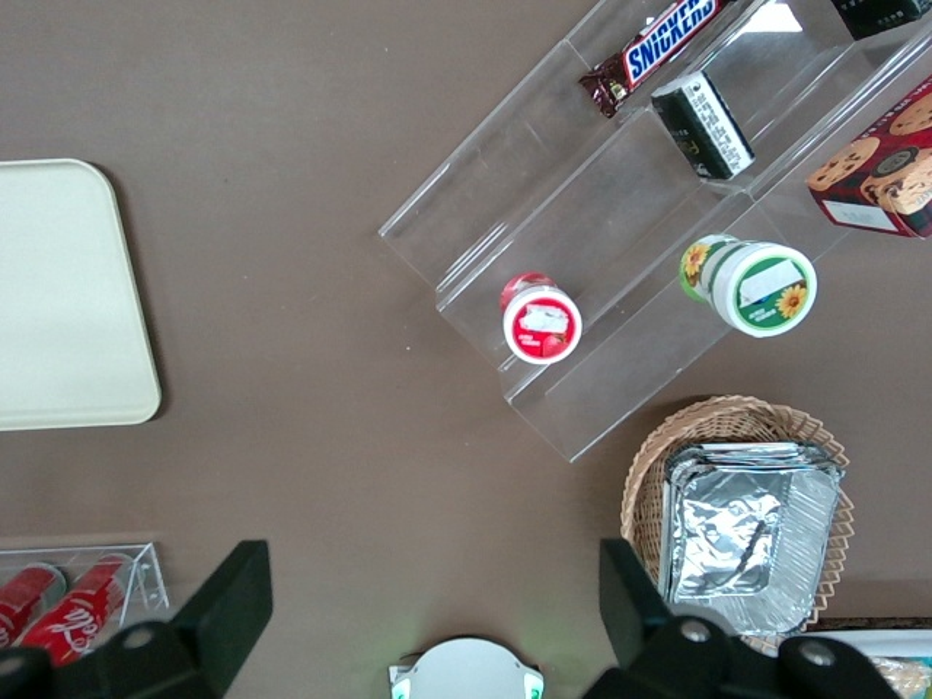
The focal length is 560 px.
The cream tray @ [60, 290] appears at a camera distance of 55 centimetres.
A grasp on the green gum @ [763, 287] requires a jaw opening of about 5 centimetres.
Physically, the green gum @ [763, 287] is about 9 centimetres in length.
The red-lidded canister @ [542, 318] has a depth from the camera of 39 centimetres.
